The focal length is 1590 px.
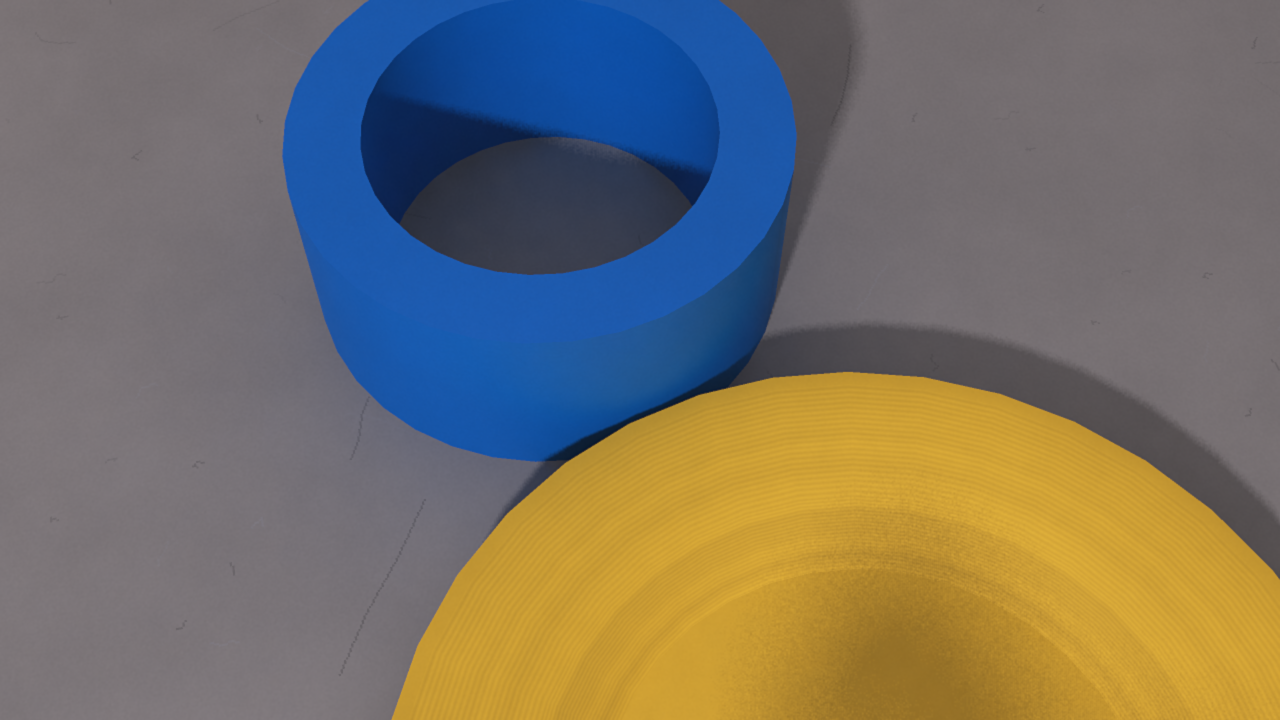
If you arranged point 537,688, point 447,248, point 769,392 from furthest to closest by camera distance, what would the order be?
1. point 447,248
2. point 769,392
3. point 537,688

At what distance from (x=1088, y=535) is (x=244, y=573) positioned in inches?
6.92

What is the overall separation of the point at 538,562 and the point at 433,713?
0.122 feet

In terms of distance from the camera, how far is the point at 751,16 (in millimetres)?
419

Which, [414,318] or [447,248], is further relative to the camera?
[447,248]

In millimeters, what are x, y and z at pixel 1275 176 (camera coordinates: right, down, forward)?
(157, -45, 392)

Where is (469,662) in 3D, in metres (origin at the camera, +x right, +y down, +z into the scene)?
(-0.033, 0.059, 0.308)

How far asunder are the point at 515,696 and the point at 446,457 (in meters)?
0.06

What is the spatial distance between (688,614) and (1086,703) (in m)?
0.08

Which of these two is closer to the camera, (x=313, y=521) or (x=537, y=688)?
(x=537, y=688)

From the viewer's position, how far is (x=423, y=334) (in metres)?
0.31

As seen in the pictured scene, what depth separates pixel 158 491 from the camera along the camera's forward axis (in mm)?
343

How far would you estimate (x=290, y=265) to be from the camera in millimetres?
375

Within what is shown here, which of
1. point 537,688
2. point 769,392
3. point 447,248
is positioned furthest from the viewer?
point 447,248

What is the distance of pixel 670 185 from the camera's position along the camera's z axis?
0.39 m

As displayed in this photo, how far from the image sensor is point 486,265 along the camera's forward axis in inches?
14.79

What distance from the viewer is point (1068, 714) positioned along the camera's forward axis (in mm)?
314

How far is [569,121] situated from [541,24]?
0.111ft

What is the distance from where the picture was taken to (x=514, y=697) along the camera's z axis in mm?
307

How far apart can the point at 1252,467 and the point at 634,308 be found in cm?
14.5

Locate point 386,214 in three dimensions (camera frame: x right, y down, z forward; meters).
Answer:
(-0.052, -0.030, 0.323)

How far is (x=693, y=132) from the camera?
0.36m
